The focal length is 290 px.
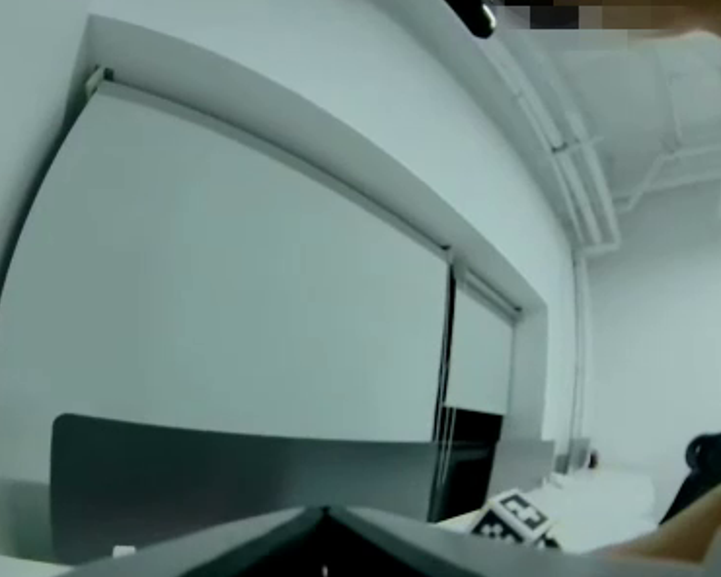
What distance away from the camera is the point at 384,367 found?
966 mm

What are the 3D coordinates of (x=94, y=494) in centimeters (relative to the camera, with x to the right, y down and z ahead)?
(-36.3, 26.6, 23.6)

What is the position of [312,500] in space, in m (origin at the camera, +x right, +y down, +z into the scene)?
(-0.078, 0.388, 0.447)

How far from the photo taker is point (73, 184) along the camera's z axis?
475 millimetres

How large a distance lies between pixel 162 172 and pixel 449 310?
122.1 cm

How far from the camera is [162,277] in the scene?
57.2 cm

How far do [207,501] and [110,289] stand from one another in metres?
0.47

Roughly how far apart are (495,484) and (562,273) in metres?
1.97

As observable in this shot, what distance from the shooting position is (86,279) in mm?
459

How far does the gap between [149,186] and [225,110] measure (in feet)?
1.13

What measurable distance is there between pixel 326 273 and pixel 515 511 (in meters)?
0.75

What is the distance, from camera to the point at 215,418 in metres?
0.57

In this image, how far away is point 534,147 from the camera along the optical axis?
2.15 metres

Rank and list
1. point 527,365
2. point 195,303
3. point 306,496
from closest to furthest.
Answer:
point 306,496
point 195,303
point 527,365

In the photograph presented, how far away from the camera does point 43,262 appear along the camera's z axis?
0.41 m

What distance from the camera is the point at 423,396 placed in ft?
3.54

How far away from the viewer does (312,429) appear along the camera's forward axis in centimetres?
73.3

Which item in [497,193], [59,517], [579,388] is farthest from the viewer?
[579,388]

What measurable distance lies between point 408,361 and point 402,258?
38.6 centimetres

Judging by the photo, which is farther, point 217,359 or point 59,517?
point 217,359

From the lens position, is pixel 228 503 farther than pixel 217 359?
No

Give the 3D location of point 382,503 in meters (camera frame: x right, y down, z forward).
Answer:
(0.067, 0.476, 0.551)

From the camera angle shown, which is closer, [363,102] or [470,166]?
[363,102]
